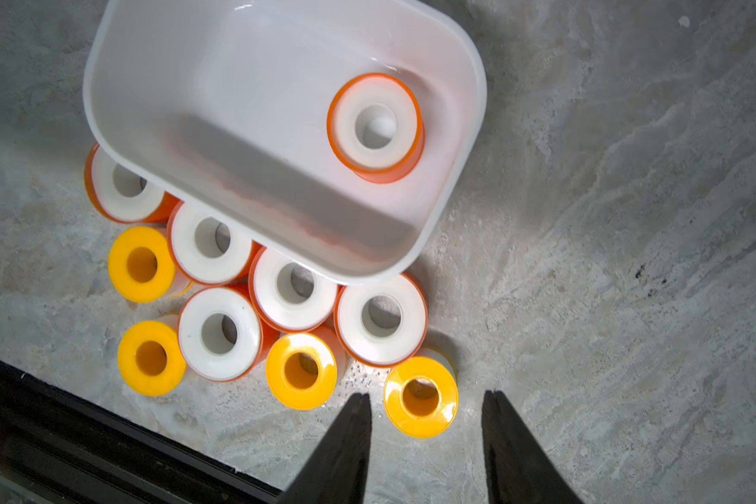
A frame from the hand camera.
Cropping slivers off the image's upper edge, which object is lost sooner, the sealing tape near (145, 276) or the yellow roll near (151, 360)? the sealing tape
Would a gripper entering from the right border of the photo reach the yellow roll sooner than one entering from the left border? no
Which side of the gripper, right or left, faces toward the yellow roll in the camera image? left
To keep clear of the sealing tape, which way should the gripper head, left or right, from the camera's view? right
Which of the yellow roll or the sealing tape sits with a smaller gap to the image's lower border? the yellow roll
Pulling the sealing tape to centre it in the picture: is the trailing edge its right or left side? left
